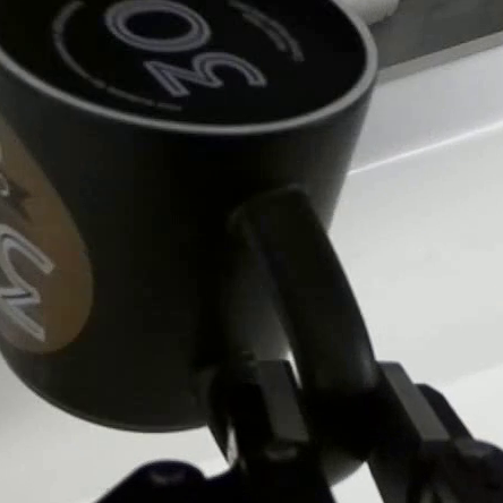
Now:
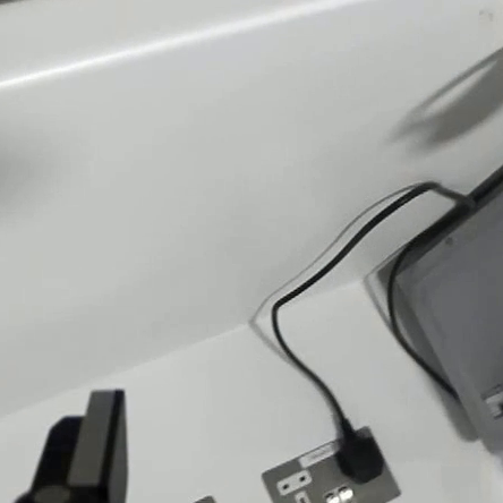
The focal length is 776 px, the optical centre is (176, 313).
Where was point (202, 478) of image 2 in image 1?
out of view
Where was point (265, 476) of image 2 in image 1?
out of view
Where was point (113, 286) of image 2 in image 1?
out of view
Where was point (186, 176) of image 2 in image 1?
out of view
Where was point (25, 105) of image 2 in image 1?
out of view
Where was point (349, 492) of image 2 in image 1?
out of view
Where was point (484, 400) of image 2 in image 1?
out of view
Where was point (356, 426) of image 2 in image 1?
out of view
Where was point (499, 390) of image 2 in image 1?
out of view
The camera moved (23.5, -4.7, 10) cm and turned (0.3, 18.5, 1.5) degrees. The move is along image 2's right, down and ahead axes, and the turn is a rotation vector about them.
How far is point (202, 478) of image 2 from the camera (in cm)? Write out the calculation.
Match in image 1: out of view, so can't triangulate
Depth by eye ≈ 84.0 cm
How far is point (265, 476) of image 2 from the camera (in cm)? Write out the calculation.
Match in image 1: out of view, so can't triangulate
Depth by eye ≈ 85.4 cm
